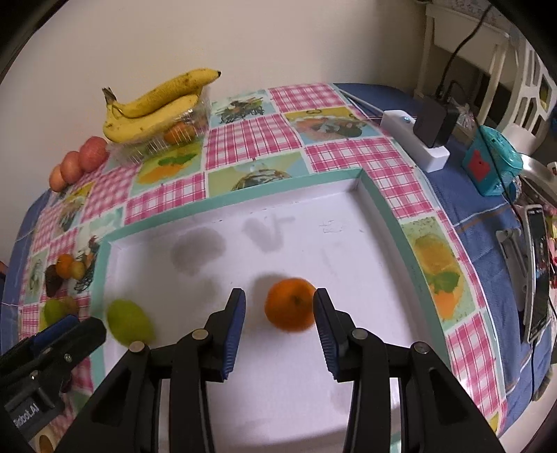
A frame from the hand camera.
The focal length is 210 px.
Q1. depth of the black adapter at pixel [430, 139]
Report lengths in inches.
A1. 7.9

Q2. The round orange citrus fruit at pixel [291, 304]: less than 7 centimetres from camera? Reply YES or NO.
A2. NO

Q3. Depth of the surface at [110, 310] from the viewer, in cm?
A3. 13.6

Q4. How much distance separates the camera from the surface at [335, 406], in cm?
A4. 11.9

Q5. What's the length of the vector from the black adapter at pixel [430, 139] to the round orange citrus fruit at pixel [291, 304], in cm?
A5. 26.3

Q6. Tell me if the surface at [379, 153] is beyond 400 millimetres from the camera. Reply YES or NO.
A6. NO

